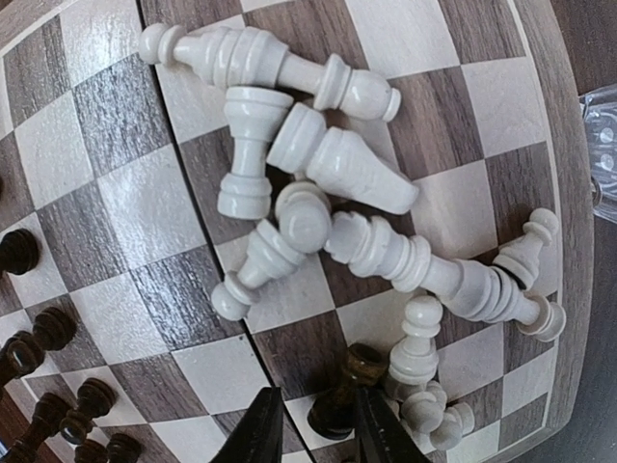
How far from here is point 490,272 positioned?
0.088m

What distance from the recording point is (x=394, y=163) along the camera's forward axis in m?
0.091

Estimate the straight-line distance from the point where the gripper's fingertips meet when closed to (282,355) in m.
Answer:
0.020

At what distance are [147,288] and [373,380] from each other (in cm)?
7.6

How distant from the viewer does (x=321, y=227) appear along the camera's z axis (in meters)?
0.067

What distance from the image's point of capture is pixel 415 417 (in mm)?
84

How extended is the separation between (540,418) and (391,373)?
0.117m

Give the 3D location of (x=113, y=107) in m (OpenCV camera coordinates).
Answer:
(-0.059, -0.036, 0.080)

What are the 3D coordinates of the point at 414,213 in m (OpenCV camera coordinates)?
(0.030, -0.005, 0.095)

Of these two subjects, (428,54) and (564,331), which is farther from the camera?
(564,331)

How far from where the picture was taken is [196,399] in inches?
4.05

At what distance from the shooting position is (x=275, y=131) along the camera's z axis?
0.074 metres

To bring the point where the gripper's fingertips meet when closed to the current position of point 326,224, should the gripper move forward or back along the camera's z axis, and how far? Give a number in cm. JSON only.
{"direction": "back", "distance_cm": 2.4}

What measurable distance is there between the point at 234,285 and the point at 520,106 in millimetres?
106

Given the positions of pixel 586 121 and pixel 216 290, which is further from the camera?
pixel 586 121

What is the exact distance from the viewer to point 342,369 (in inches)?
3.72

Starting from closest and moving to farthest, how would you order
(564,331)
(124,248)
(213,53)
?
(213,53) → (124,248) → (564,331)

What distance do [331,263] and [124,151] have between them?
6.9cm

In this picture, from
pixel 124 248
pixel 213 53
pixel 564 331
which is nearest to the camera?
pixel 213 53

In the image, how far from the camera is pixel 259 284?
8.2 cm

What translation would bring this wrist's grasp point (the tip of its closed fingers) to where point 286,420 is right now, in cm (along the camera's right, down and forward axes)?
(-1.2, 1.7, 1.6)

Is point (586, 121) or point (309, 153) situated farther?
point (586, 121)

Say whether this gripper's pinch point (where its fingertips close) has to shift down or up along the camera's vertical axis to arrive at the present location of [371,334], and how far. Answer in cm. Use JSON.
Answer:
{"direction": "up", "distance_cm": 2.0}

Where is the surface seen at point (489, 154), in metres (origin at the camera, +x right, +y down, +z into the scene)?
(0.056, -0.024, 0.093)

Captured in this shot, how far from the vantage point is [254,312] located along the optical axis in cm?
9.7

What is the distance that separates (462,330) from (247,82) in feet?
0.345

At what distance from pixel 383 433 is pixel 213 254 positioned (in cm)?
6.6
